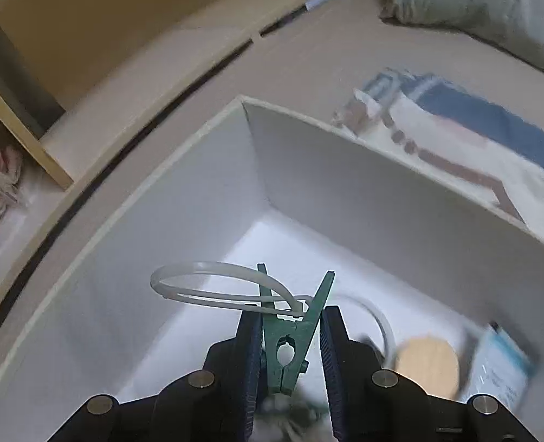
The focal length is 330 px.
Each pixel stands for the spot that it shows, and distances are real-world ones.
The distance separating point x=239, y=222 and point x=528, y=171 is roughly 264 mm.
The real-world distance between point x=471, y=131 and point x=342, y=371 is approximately 288 mm.
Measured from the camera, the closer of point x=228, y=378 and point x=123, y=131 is point x=228, y=378.
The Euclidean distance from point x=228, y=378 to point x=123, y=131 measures 389 mm.
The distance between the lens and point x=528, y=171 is 238 mm.
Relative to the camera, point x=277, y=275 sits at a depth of 252 mm.
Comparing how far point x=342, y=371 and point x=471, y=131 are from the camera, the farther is point x=471, y=131.
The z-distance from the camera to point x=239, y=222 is 257 mm.
